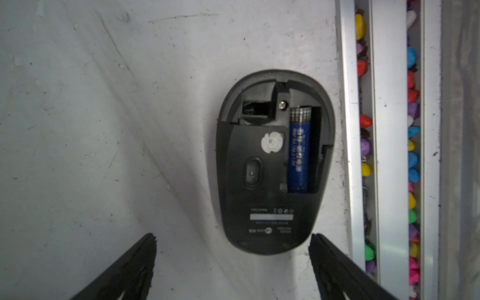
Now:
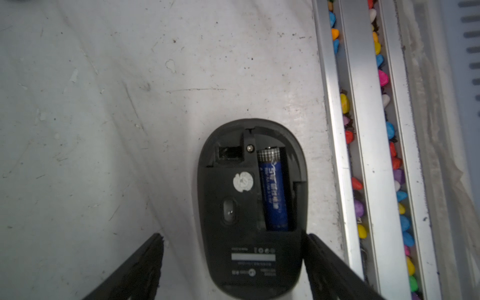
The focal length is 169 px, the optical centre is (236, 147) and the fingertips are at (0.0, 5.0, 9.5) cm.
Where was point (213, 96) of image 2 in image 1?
[203, 24]
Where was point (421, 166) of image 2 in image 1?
[441, 96]
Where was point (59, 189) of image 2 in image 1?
[53, 139]
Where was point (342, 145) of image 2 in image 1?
[352, 77]
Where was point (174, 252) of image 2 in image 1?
[176, 195]
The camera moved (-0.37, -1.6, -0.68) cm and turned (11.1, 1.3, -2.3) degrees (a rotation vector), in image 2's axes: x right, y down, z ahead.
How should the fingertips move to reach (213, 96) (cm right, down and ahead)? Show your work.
Match in image 1: (203, 24)
Lens distortion: small, but non-square pixels can throw off triangulation
Estimated depth ≈ 12.4 cm
Right of the camera ≈ -1.7 cm
Down from the camera ≈ -3.5 cm
Offset = (right, down, depth) - fingertips = (-1.7, -3.5, 12.4) - (0.0, 5.0, 9.5) = (-1.7, -8.5, 2.9) cm
Between the fingers? no
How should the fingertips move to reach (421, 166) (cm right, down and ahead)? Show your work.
Match in image 1: (441, 96)
Lens distortion: small, but non-square pixels can throw off triangulation
Estimated depth ≈ 12.0 cm
Right of the camera ≈ 13.3 cm
Down from the camera ≈ 1.2 cm
Offset = (right, down, depth) - fingertips = (13.3, 1.2, 12.0) - (0.0, 5.0, 9.5) = (13.3, -3.8, 2.5) cm
Between the fingers? no
